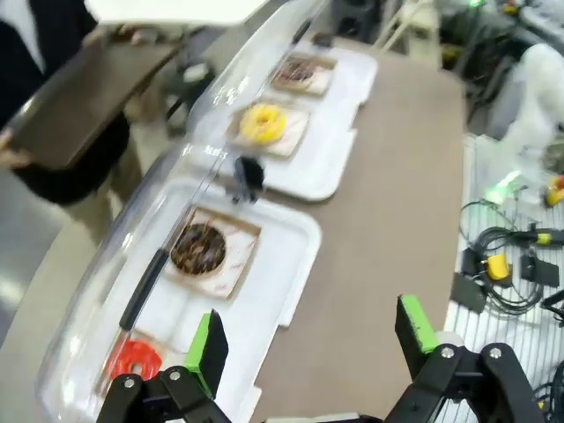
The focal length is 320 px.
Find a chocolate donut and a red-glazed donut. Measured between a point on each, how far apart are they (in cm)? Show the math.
Chocolate donut: at (198, 251), depth ≈ 49.4 cm
Red-glazed donut: at (137, 359), depth ≈ 40.4 cm
Offset in the image plane ≈ 17.3 cm
Depth offset = 49.4 - 40.4 = 9.0 cm
Distance = √(offset in the image plane² + depth offset²) = √(17.3² + 9.0²) = 19.5 cm
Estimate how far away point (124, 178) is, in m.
0.919
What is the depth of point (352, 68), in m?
0.743
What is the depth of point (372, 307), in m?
0.479
